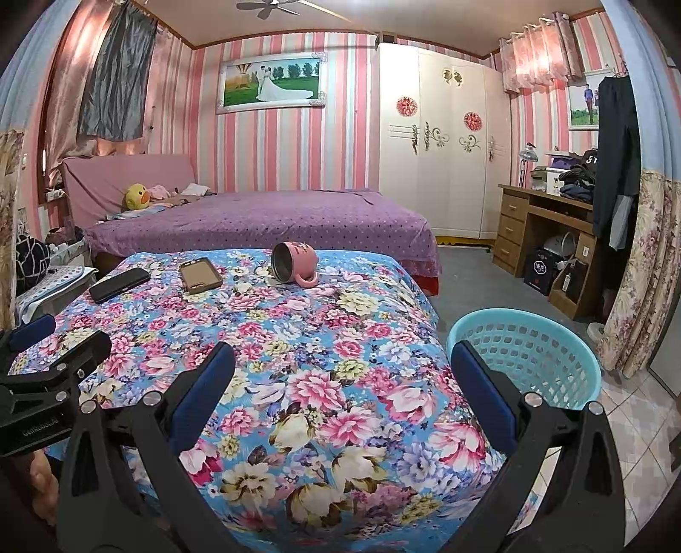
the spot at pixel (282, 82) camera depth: 2489 mm
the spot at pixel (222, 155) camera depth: 2780 mm
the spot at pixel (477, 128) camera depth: 2238 mm
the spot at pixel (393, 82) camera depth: 2067 mm
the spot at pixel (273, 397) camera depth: 238 mm
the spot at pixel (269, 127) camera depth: 2703 mm
